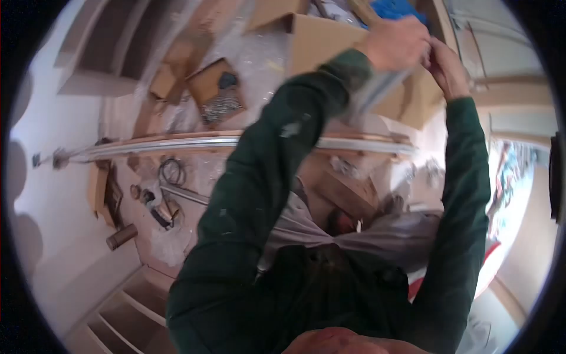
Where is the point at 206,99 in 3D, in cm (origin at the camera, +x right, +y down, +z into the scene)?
(-30.1, -30.0, 60.4)

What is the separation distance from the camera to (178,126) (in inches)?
24.58

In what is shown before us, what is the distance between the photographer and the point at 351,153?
0.581m

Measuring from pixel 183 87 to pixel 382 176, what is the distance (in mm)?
811

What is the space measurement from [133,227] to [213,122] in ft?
2.759

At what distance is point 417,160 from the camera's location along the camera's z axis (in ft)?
1.896

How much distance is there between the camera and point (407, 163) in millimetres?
583

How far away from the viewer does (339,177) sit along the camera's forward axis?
2.112ft

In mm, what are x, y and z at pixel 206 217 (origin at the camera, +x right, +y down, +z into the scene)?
(-93, 47, 197)

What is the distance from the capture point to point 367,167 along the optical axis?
60.3 cm

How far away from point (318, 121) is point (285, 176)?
0.090 metres

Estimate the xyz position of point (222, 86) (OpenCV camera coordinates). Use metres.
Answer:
(-0.237, -0.343, 0.591)

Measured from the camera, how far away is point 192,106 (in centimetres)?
61.3

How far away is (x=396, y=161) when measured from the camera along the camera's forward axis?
58.8 centimetres

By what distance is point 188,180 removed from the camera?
28.02 inches
